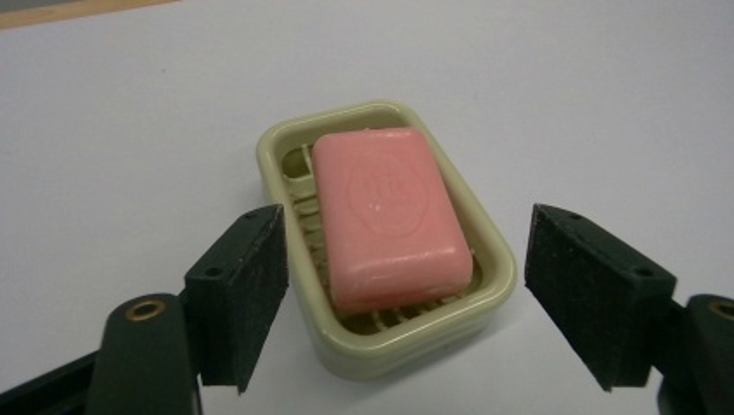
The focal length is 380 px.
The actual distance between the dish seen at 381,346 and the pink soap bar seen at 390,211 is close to 48 mm.
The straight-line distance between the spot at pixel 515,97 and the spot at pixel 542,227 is 195 mm.
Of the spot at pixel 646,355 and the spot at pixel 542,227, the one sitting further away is the spot at pixel 542,227.
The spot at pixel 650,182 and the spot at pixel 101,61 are 364 mm apart.
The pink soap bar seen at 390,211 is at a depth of 143 mm.
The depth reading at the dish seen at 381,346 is 130 mm.
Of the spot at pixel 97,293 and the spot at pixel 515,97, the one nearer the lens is the spot at pixel 97,293.
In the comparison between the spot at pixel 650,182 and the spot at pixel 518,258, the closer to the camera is the spot at pixel 518,258.
